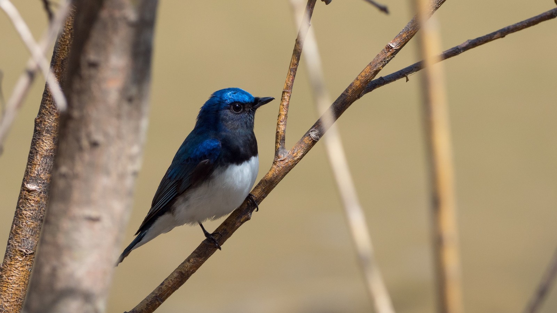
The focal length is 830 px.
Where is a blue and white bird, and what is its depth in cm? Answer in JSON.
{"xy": [208, 168], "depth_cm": 50.7}
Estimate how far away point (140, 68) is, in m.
0.279
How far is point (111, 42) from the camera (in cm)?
27.7
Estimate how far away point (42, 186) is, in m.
0.394
